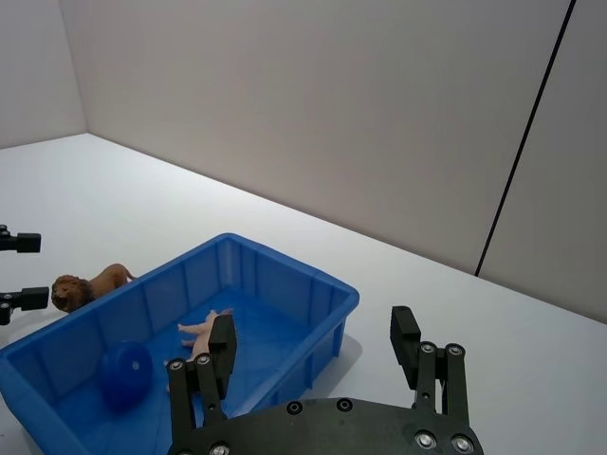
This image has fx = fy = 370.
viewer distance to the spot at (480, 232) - 490 millimetres.
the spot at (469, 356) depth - 384 millimetres.
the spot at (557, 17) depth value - 365 millimetres.
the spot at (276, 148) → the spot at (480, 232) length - 340 millimetres.
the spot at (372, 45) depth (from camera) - 476 millimetres.
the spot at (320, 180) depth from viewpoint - 603 millimetres.
